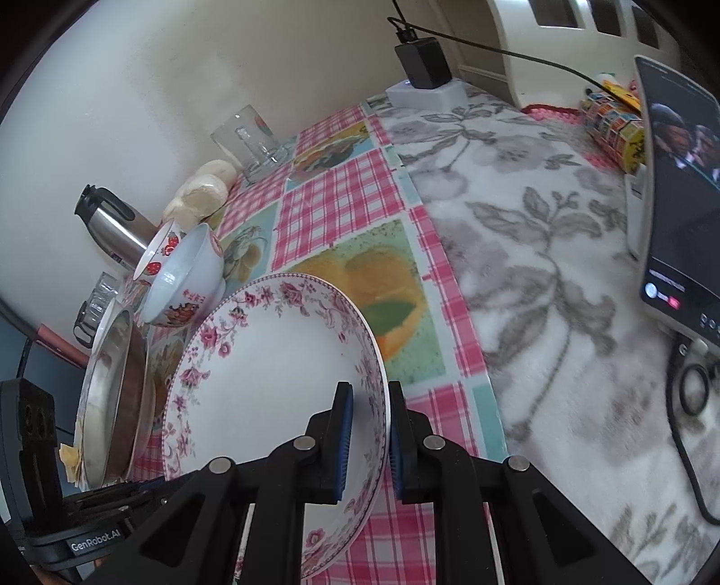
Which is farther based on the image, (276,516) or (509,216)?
(509,216)

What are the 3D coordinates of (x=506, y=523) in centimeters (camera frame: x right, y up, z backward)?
(3.7, -5.4, -5.1)

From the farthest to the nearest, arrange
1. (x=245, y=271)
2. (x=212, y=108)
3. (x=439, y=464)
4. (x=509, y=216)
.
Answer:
(x=212, y=108)
(x=245, y=271)
(x=509, y=216)
(x=439, y=464)

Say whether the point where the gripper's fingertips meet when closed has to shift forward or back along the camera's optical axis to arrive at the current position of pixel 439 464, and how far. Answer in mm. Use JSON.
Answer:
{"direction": "back", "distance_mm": 61}

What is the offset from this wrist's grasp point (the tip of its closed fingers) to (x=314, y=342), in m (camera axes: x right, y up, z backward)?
(-0.030, 0.022, -0.027)

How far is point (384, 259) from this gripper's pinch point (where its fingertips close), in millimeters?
88

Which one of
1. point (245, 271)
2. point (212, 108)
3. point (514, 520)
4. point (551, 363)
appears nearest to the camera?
point (514, 520)

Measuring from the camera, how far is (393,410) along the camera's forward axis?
96mm

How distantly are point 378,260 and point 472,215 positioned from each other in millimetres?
70

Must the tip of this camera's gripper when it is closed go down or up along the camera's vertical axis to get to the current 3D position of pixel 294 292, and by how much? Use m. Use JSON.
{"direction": "up", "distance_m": 0.052}

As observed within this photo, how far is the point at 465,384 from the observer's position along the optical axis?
0.390ft

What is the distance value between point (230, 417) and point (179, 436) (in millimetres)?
52

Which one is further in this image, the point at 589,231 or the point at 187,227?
the point at 187,227

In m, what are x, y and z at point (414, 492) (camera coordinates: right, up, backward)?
(0.013, -0.047, -0.063)

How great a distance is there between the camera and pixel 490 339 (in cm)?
12.3

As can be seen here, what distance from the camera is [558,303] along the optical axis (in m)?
0.11

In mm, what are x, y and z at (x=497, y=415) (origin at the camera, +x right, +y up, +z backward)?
(57, -43, -105)

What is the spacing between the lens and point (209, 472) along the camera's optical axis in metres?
0.06

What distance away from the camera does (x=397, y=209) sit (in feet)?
0.64

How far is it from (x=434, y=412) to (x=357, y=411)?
37 mm

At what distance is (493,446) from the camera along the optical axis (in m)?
0.10

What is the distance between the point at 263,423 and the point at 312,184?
248 millimetres

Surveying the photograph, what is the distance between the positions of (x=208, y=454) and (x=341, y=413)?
5.47 inches

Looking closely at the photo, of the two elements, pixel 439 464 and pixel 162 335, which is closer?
pixel 439 464

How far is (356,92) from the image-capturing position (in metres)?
0.41

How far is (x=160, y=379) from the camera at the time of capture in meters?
0.25

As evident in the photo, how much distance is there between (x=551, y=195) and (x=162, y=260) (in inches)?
17.19
